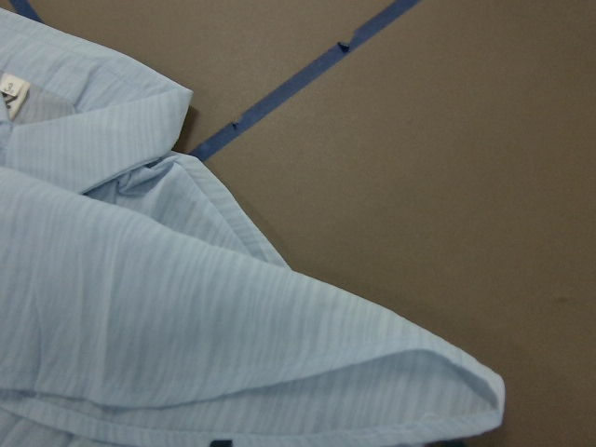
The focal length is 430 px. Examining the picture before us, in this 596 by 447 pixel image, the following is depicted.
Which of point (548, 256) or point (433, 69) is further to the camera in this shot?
point (433, 69)

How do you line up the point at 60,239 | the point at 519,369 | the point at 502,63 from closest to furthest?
1. the point at 519,369
2. the point at 60,239
3. the point at 502,63

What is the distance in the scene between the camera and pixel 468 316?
182mm

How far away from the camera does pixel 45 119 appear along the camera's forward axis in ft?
0.807

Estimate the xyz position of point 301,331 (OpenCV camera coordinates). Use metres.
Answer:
(0.001, 0.044, 0.175)

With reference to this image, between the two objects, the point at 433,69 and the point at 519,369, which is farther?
the point at 433,69

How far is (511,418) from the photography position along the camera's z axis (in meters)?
0.166

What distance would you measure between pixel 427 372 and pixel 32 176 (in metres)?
0.220

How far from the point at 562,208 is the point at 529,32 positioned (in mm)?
100

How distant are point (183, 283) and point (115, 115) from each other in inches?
4.37

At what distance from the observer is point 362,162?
21.3cm

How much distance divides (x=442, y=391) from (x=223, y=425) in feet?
0.288

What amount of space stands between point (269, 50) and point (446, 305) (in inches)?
6.59

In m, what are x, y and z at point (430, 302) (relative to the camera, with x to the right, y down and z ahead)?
(0.057, 0.035, 0.186)

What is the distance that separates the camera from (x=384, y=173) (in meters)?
0.210

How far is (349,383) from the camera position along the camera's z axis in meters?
0.170

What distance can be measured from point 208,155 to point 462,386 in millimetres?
161

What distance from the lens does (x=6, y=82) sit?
262 mm

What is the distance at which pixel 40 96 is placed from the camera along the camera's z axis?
9.93 inches

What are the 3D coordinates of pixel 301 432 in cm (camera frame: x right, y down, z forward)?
(0.1, 8.3, 17.0)

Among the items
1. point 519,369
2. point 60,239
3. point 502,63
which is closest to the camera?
point 519,369

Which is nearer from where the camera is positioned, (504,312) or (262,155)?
(504,312)

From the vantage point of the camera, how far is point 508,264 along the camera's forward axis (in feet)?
0.613
